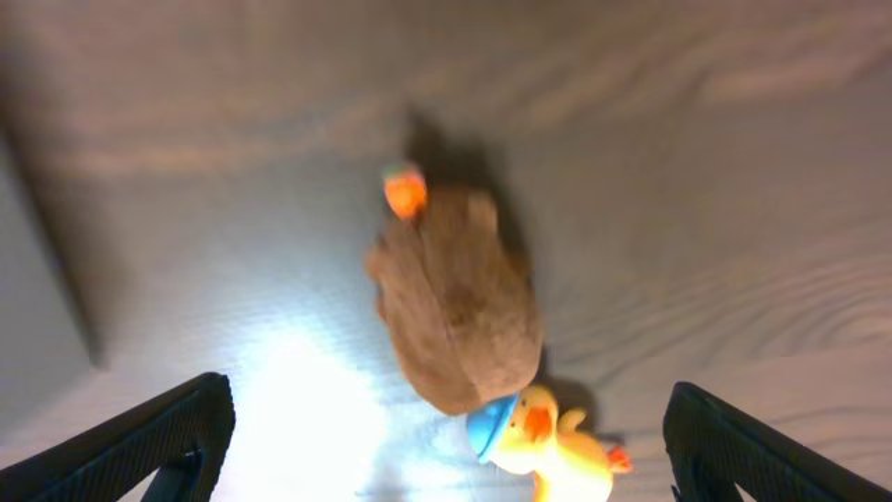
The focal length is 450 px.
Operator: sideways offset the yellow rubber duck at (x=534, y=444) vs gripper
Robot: 5.3cm to the right.
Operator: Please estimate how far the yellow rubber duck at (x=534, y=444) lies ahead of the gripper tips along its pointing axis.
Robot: 12.1cm.
